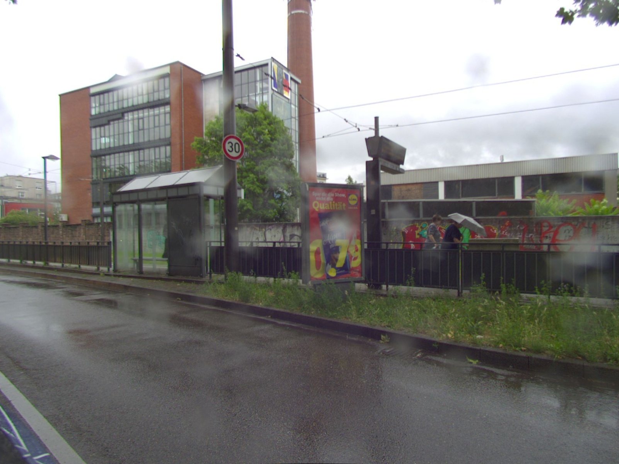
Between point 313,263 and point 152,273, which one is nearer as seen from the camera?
point 313,263

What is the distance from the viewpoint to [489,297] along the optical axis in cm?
621

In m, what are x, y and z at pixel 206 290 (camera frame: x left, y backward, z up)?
(2.34, -8.77, -1.28)

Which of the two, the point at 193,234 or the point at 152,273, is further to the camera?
the point at 152,273

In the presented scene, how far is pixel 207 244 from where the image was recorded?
34.3 ft

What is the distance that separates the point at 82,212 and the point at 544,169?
1796 inches

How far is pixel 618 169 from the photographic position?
62.4 ft

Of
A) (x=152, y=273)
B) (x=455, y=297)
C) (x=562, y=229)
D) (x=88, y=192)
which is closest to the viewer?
(x=455, y=297)

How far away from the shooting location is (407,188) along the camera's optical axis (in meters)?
23.7

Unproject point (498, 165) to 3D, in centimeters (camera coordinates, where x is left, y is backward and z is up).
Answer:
(-1056, -2138, 361)

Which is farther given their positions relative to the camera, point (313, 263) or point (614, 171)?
point (614, 171)

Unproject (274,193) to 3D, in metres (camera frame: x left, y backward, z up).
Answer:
(3.38, -36.82, 3.56)

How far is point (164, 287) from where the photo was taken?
33.1 ft

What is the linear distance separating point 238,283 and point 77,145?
4624 cm

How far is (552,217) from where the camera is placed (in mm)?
15297

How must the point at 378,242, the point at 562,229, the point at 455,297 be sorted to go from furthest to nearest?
the point at 562,229 > the point at 378,242 > the point at 455,297

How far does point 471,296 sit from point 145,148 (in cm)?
3959

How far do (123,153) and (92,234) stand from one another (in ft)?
42.1

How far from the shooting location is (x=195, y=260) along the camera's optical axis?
10664 mm

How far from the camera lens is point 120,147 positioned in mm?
41988

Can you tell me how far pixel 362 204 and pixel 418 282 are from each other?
180cm

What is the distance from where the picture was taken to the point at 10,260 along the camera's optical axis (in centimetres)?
1818

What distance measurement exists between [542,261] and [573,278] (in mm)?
501
